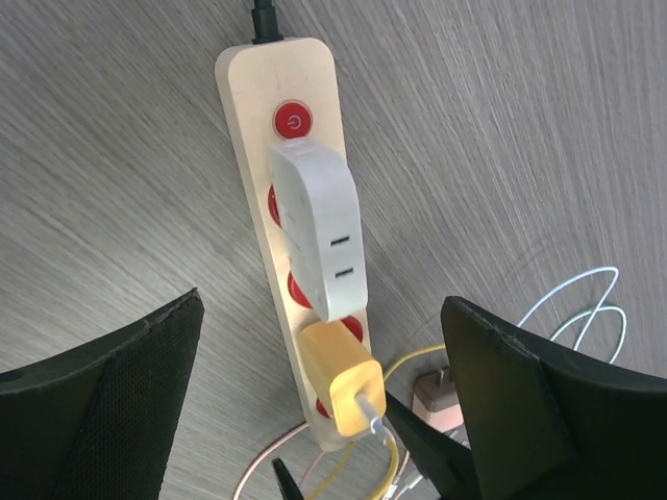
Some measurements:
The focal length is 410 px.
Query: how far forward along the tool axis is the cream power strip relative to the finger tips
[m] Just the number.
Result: 0.076
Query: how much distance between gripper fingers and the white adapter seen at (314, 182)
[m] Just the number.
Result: 0.043
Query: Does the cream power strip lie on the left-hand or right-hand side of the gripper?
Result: left
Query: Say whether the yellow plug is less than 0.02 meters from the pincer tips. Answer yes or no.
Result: no
